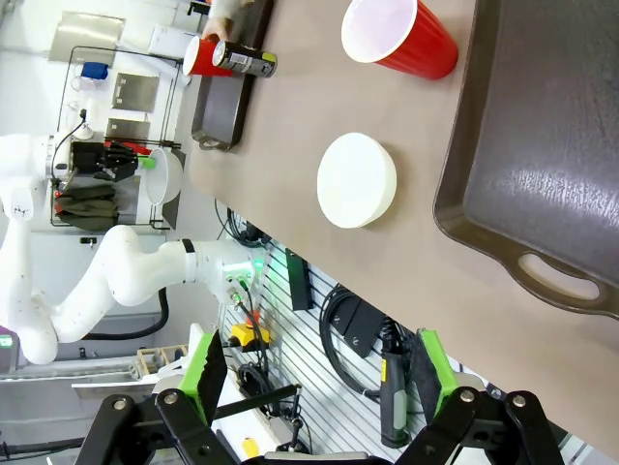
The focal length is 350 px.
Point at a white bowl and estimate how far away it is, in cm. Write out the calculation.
Position in the image: (358, 181)
Endpoints: (356, 133), (356, 227)
Size in pixels = 227 - 133 = 94 px
Real size ~ 10.9 cm
Depth = focal length * real size / size in pixels = 350 * 10.9 / 94 = 40.6 cm
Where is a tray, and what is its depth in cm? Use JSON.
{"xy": [529, 186], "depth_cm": 28.1}
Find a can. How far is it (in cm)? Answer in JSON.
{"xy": [235, 57], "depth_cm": 56.5}
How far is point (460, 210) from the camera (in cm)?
34.0
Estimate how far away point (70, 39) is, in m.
1.95
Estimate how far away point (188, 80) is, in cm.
279.6
